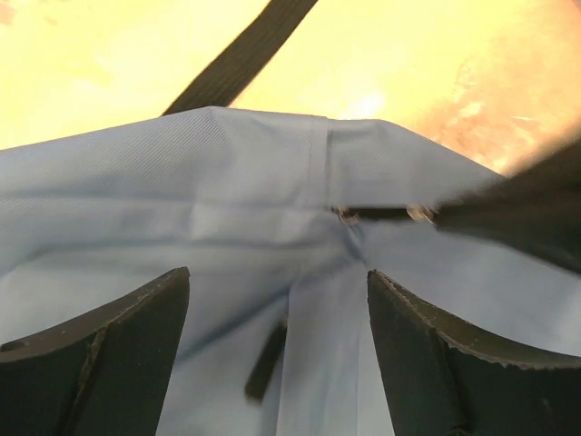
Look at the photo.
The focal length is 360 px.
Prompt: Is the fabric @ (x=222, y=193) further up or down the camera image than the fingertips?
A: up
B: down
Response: A

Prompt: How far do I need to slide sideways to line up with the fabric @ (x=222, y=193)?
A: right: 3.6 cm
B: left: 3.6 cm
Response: B

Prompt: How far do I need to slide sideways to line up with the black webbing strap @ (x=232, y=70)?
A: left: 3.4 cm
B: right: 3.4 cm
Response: A

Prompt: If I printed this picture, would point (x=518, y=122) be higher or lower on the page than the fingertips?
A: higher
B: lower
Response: A

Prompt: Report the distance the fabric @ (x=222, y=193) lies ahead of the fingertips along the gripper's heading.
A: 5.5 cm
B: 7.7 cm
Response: B

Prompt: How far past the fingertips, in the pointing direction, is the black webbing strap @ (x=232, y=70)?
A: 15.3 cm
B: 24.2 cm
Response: A

